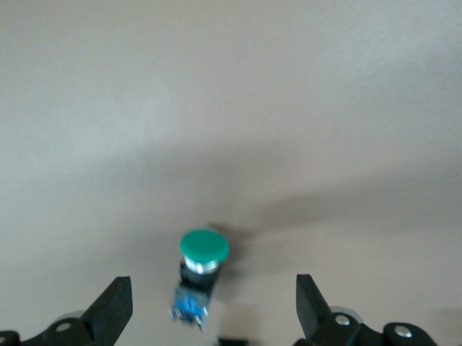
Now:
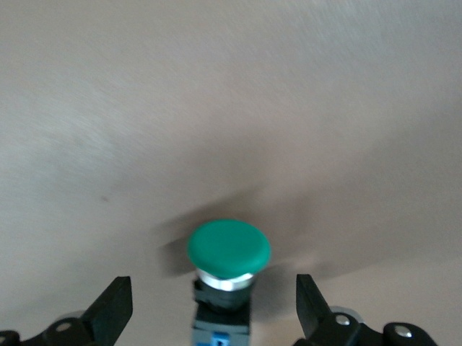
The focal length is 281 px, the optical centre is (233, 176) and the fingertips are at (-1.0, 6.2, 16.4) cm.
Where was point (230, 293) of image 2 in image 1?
[200, 275]
